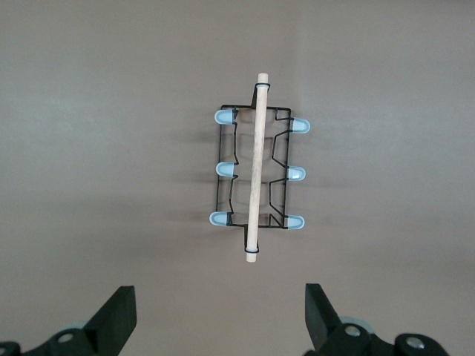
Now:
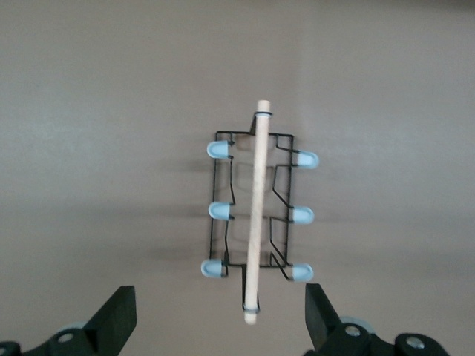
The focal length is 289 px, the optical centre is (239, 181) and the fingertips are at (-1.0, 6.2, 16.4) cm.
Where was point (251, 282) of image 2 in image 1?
[252, 227]
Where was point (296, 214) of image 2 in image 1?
[291, 172]
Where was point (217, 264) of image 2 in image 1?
[223, 215]
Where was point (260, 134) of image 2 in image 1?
[260, 102]
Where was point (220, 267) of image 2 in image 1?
[226, 217]
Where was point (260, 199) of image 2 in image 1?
[260, 158]
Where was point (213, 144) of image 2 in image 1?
[219, 112]
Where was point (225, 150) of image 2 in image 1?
[230, 117]
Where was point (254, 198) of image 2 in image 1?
[254, 157]
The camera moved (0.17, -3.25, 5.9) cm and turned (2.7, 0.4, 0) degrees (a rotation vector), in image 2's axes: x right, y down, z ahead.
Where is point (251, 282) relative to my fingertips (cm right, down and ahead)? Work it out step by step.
In image 1: (252, 227)
Lens distortion: small
With the camera's turn undone = (252, 227) rotated by (-2.7, -0.4, 0) degrees = (250, 241)
Disparity in y = 241 - 282 = -41 px
Pixels from centre = 241 - 181 = 60 px
Depth = (focal length · move down - pixels from centre · move ahead) / disparity = (289 · (-3.25) - 60 · 5.9) / (-41) = (-939.25 - 354) / (-41) = -1293.25 / (-41) = 31.5 cm
Right of the camera ≈ 1.3 cm
Down from the camera ≈ 11.2 cm
From the fingertips = (right, down, depth) - fingertips = (1.3, 11.2, 31.5) - (-1.0, 6.2, 16.4) = (2.3, 5.0, 15.1) cm
Between the fingers? no
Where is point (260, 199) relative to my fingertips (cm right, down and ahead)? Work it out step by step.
In image 1: (260, 158)
Lens distortion: small
With the camera's turn undone = (260, 158) rotated by (-2.7, -0.4, 0) degrees = (258, 172)
Disparity in y = 172 - 199 = -27 px
Pixels from centre = 172 - 181 = -9 px
Depth = (focal length · move down - pixels from centre · move ahead) / disparity = (289 · (-3.25) - (-9) · 5.9) / (-27) = (-939.25 - (-53.1)) / (-27) = -886.15 / (-27) = 32.8 cm
Right of the camera = (x - centre x) · depth / focal length = (260 - 239) · 32.8 / 289 = 2.4 cm
Down from the camera = (y - centre y) · depth / focal length = (199 - 181) · 32.8 / 289 = 2.0 cm
From the fingertips = (right, down, depth) - fingertips = (2.4, 2.0, 32.8) - (-1.0, 6.2, 16.4) = (3.4, -4.2, 16.4) cm
Between the fingers? no
